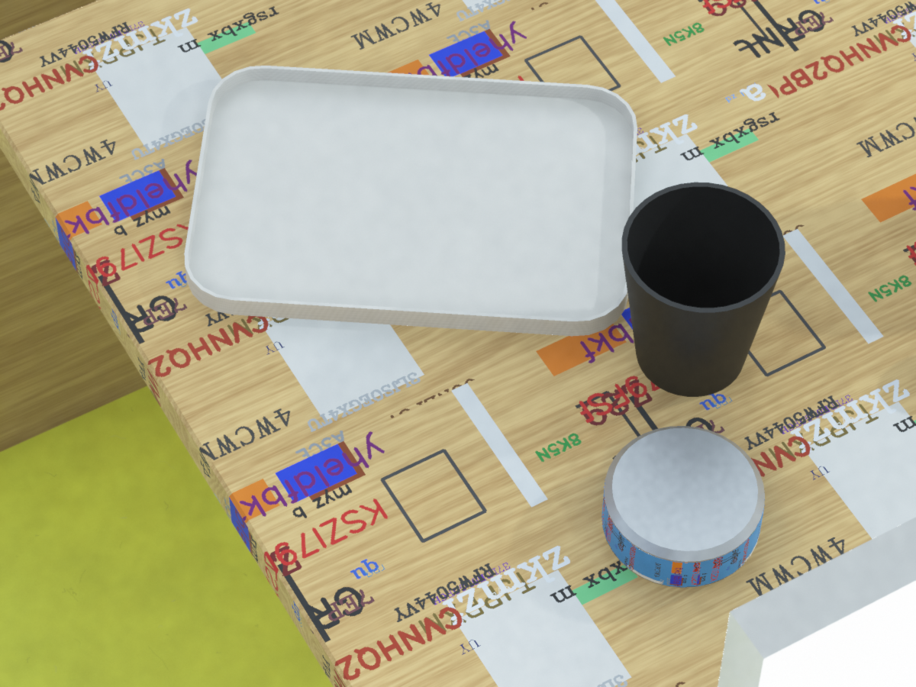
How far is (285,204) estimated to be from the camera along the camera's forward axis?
5.622 feet

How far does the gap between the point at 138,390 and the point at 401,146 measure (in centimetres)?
87.4

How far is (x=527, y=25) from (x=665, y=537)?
391 millimetres

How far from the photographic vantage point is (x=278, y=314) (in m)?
1.67

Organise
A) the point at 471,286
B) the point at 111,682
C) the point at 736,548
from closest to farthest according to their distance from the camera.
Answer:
the point at 736,548 → the point at 471,286 → the point at 111,682

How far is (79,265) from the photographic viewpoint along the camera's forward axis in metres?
1.71

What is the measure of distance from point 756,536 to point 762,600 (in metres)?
0.62

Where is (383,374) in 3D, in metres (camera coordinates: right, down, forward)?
(-0.041, 0.017, 1.649)

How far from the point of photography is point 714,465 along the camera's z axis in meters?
1.57

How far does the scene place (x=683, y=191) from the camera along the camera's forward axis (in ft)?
5.26

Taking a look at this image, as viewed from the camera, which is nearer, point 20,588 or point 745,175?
point 745,175

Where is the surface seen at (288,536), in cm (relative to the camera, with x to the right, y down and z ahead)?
(-9.1, 10.3, 158.8)

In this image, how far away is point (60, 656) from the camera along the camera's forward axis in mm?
2412

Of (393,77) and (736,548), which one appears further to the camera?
(393,77)

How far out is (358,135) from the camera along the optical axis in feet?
5.72

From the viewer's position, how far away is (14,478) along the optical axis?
2510 mm
